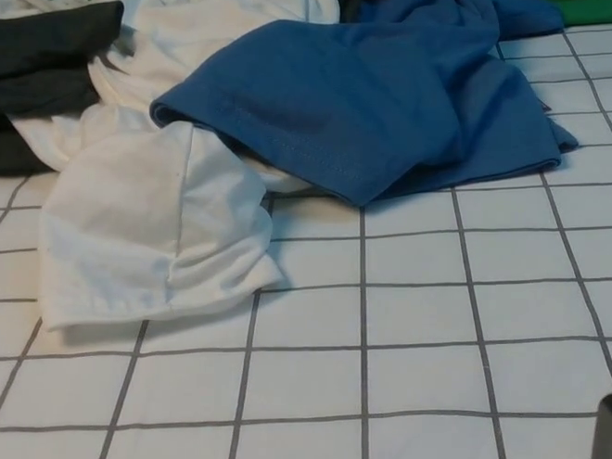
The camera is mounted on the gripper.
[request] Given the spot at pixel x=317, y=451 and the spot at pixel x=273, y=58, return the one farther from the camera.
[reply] spot at pixel x=273, y=58
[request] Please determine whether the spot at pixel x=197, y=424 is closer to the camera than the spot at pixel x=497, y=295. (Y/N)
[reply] Y
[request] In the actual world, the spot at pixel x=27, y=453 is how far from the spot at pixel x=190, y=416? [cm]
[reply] 6.2
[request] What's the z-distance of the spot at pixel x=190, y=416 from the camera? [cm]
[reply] 32.9
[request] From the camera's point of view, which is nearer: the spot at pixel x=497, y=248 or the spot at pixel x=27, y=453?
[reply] spot at pixel x=27, y=453
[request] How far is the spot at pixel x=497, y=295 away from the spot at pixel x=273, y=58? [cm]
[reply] 17.9
